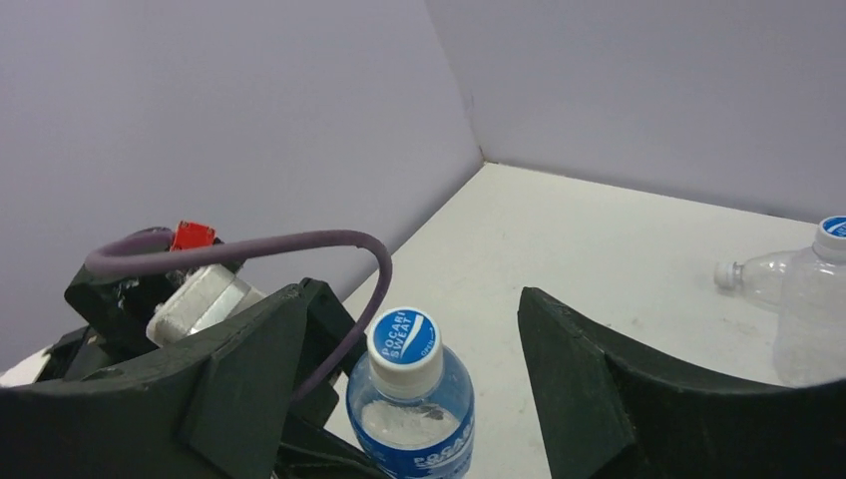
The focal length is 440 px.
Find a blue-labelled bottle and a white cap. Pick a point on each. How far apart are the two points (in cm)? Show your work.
Blue-labelled bottle: pixel (409, 388), depth ≈ 18.1 cm
White cap: pixel (403, 338), depth ≈ 17.1 cm
Gap across the image ≈ 2.3 cm
Depth gap = 18.1 - 17.1 = 1.0 cm
Distance = √(gap across the image² + depth gap²) = √(2.3² + 1.0²) = 2.5 cm
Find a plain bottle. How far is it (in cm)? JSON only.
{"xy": [809, 354], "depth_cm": 42.8}
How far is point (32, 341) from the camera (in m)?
0.555
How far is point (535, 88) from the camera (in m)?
0.779
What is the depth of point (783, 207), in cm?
61.6
